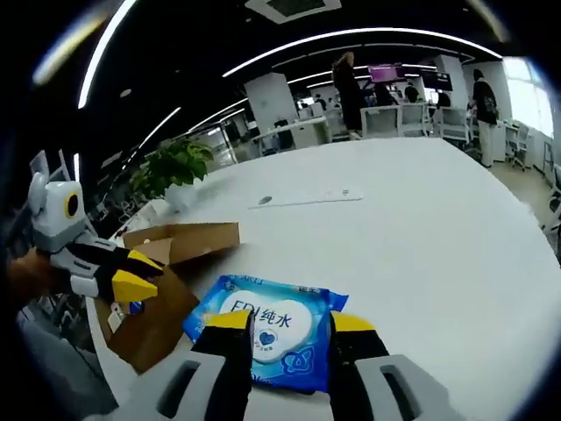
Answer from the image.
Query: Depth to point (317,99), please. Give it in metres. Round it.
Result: Point (317,99) appears at a camera distance of 5.03 m.
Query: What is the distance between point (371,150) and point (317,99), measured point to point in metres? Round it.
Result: A straight line from point (371,150) to point (317,99) would be 5.87 m long.
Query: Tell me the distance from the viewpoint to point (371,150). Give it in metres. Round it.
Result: The z-distance from the camera to point (371,150) is 0.63 m.
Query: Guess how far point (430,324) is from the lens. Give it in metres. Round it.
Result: The camera is separated from point (430,324) by 0.13 m.
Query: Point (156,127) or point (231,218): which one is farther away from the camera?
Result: Comparing how far point (156,127) and point (231,218) are from the camera, the farther is point (156,127).
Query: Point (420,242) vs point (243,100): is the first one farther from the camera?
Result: no
